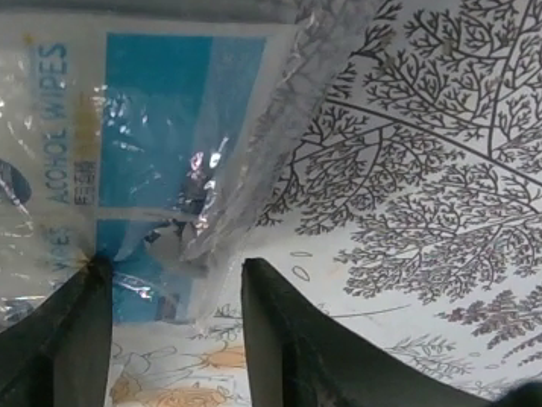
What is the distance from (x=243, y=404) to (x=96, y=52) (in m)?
0.183

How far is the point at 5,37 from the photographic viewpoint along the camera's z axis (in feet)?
0.300

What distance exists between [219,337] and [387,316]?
2.00 inches

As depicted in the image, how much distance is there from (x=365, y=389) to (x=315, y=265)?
94mm

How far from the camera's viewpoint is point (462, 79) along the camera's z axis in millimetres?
124

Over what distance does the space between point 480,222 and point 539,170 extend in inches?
0.79

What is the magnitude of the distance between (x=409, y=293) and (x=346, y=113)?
8.2cm

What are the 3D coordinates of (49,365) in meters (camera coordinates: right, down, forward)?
(-0.029, 0.021, 0.083)

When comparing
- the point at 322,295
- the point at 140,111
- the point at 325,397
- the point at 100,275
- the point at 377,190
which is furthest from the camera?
the point at 322,295

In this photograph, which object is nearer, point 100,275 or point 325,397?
point 325,397

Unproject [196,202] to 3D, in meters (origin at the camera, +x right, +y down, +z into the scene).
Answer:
(-0.015, 0.000, 0.128)

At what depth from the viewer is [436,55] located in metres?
0.118

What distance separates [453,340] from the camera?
225mm

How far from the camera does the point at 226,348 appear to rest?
20.5 cm

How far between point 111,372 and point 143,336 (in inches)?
1.12

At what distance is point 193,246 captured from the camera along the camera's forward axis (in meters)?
0.141

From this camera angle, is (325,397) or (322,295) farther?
(322,295)

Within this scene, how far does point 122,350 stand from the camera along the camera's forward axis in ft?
0.637

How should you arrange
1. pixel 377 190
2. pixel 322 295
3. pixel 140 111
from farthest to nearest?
pixel 322 295 → pixel 377 190 → pixel 140 111

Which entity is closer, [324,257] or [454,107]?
[454,107]

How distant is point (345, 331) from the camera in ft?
0.336

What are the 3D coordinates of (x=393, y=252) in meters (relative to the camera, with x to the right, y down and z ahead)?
(0.030, 0.012, 0.172)

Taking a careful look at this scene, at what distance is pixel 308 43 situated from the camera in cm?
10.9
